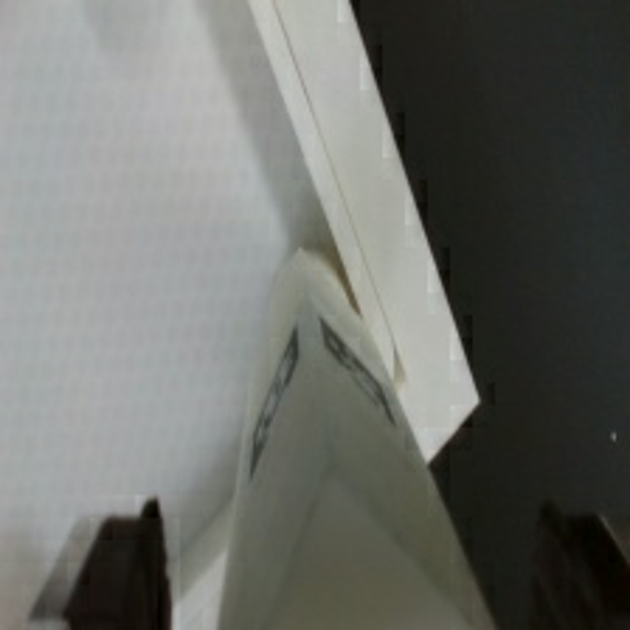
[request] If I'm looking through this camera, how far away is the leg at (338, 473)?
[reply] That's 56 mm.
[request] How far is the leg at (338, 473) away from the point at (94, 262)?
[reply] Straight line: 149 mm.
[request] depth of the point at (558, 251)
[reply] Around 191 mm.
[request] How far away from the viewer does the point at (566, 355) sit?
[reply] 197 mm from the camera.
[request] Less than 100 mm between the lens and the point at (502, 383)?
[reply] No.
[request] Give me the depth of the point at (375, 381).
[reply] Roughly 113 mm from the viewpoint.
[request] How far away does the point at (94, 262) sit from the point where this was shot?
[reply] The camera is 173 mm from the point at (94, 262).
